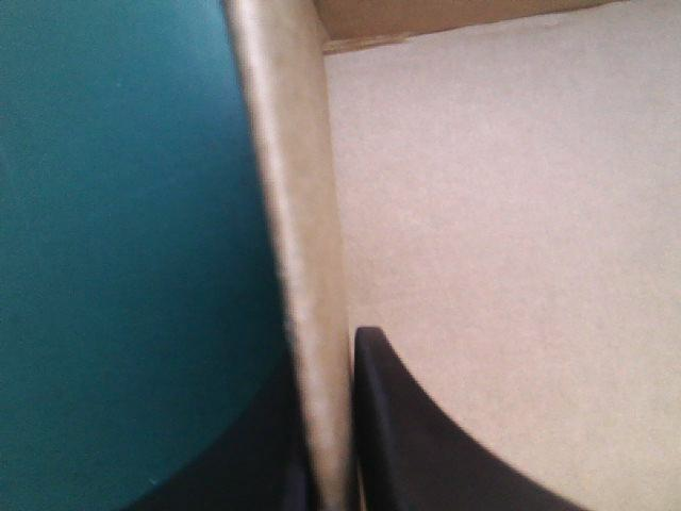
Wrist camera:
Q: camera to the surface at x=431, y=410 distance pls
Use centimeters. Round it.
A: 8 centimeters.
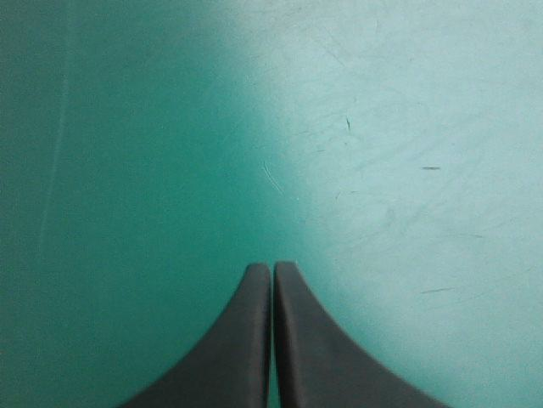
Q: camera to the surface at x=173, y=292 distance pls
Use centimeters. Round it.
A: 22 centimeters.
